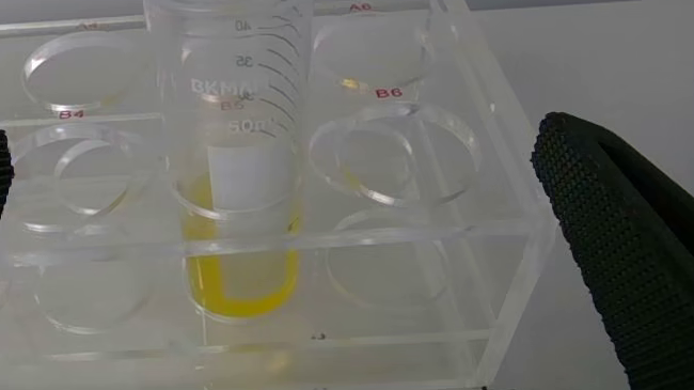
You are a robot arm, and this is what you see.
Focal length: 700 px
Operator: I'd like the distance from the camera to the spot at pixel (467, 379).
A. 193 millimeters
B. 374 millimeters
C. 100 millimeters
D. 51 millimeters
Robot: A
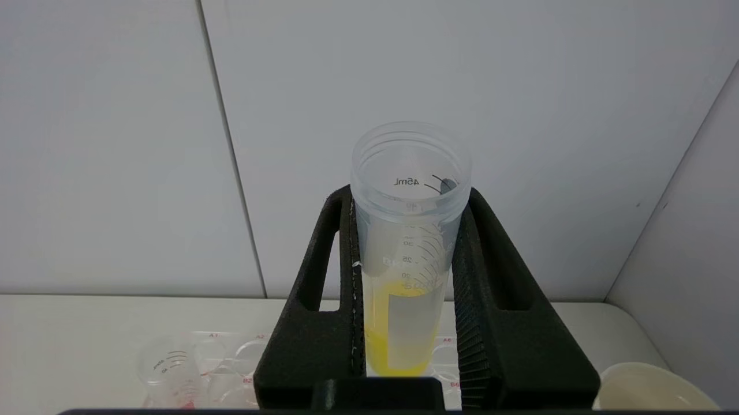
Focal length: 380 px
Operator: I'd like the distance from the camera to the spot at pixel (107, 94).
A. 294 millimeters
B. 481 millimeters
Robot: A
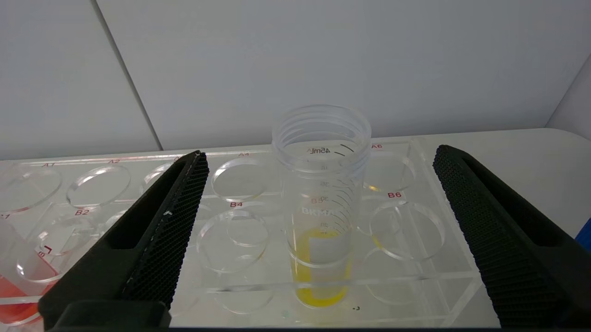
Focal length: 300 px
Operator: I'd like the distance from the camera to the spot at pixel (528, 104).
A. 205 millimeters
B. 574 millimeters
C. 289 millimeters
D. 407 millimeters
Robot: C
